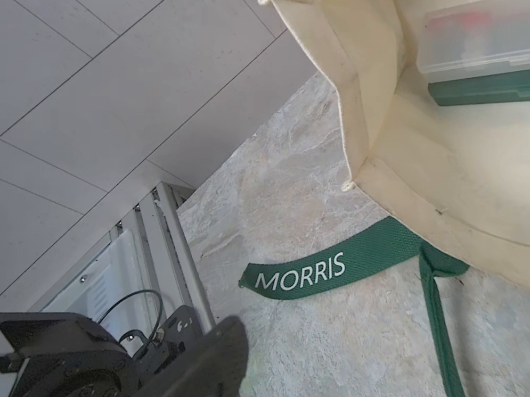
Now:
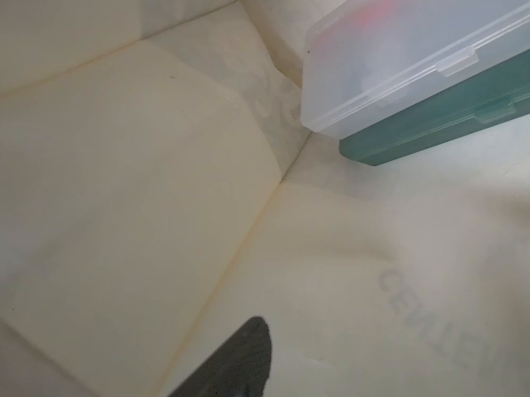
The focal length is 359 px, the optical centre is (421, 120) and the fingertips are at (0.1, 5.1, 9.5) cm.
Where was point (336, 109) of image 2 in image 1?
[440, 64]
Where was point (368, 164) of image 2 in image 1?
[437, 103]
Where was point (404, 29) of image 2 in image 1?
[493, 33]
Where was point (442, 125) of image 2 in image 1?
[496, 91]
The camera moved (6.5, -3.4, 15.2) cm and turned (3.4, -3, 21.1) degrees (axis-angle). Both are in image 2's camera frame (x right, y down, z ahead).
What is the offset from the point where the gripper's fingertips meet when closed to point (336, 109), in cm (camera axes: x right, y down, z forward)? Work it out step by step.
Same point in image 1: (440, 64)
Lens distortion: small
With the camera's turn undone = (440, 64) rotated by (-3.4, 3, -21.1) degrees = (441, 79)
Shift in x = 441 - 336 = 105 px
Pixels from centre = 441 - 421 = 20 px
Depth = (focal length * move right - pixels from centre * move ahead) / shift = (359 * 6.5 - 20 * 15.2) / 105 = (2333.5 - 304) / 105 = 2029.5 / 105 = 19.3 cm
Right of the camera = (x - centre x) * depth / focal length = (336 - 421) * 19.3 / 359 = -4.6 cm
Down from the camera = (y - centre y) * depth / focal length = (109 - 120) * 19.3 / 359 = -0.6 cm
From the fingertips = (right, down, depth) - fingertips = (-4.6, -0.6, 19.3) - (0.1, 5.1, 9.5) = (-4.7, -5.7, 9.8) cm
Between the fingers? no
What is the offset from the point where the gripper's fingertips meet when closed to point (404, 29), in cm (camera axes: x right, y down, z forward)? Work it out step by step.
Same point in image 1: (493, 33)
Lens distortion: small
With the camera's turn undone = (493, 33) rotated by (-3.4, 3, -21.1) degrees = (479, 31)
Shift in x = 479 - 404 = 75 px
Pixels from centre = 479 - 421 = 58 px
Depth = (focal length * move right - pixels from centre * move ahead) / shift = (359 * 6.5 - 58 * 15.2) / 75 = (2333.5 - 881.6) / 75 = 1451.9 / 75 = 19.4 cm
Right of the camera ~ -0.9 cm
Down from the camera ~ -4.6 cm
From the fingertips = (right, down, depth) - fingertips = (-0.9, -4.6, 19.4) - (0.1, 5.1, 9.5) = (-1.0, -9.7, 9.9) cm
Between the fingers? no
